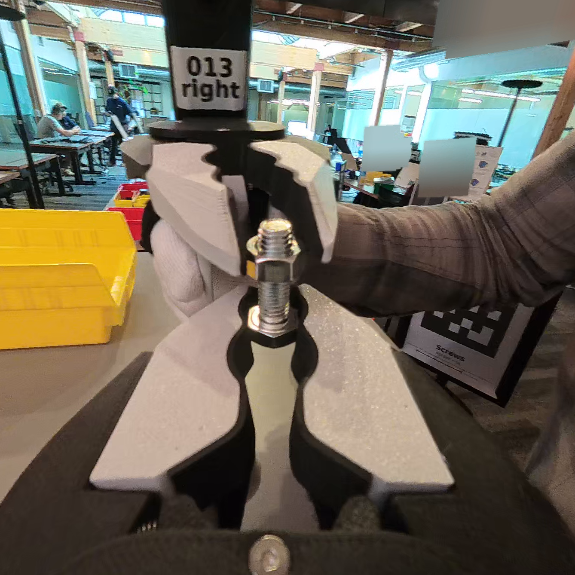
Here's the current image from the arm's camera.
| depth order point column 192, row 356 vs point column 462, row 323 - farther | Point column 462, row 323 |
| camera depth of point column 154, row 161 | 0.133 metres |
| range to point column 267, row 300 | 0.100 metres |
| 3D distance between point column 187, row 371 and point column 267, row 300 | 0.030 metres |
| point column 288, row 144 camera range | 0.169 metres |
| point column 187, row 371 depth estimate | 0.084 metres |
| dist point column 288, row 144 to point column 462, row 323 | 0.648 metres |
